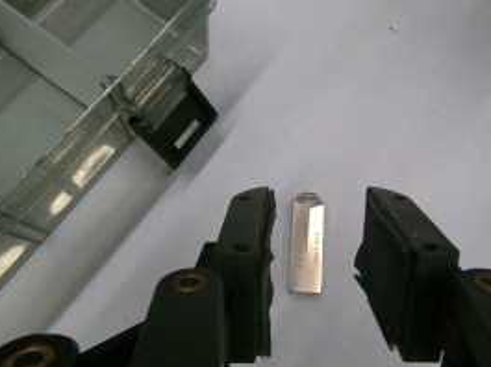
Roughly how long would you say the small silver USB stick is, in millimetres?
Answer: 39 mm
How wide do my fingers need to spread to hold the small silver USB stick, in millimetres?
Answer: 12 mm
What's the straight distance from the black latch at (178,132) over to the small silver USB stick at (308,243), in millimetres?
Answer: 63 mm
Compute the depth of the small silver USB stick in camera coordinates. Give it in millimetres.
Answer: 156 mm
